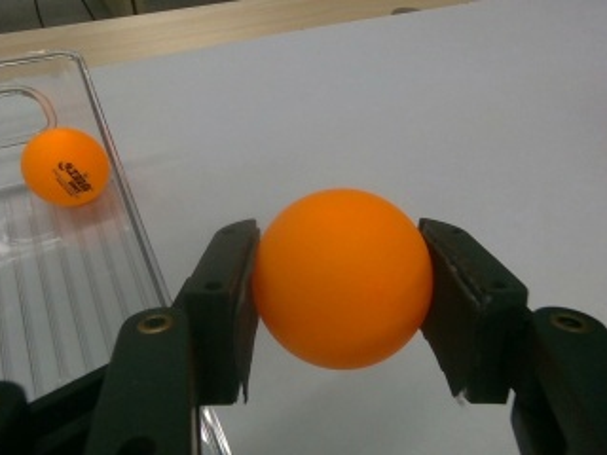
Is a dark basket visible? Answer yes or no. no
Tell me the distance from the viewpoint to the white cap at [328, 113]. The camera can't see the white cap from here.
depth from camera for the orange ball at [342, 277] 7.0 cm
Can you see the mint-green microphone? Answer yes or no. no
